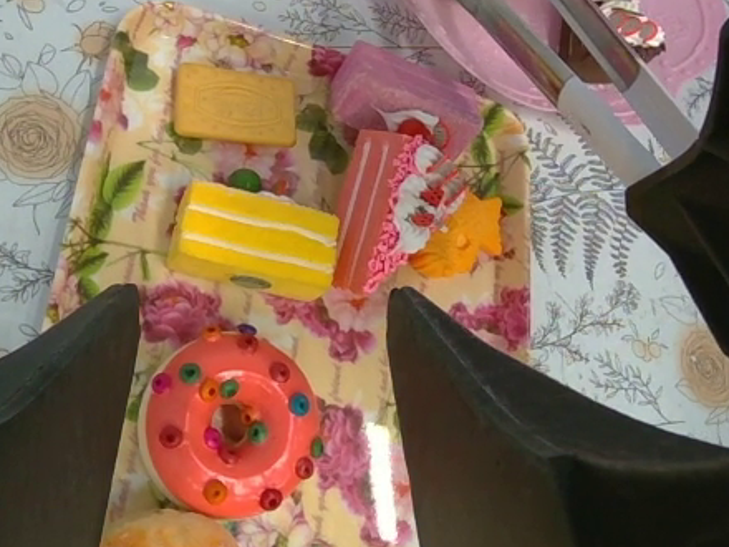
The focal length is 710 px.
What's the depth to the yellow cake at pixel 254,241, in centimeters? 28.2
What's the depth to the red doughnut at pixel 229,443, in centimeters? 26.4
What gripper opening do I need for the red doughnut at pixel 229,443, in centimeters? 6.5
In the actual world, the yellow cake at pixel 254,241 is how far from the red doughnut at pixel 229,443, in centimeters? 7.7
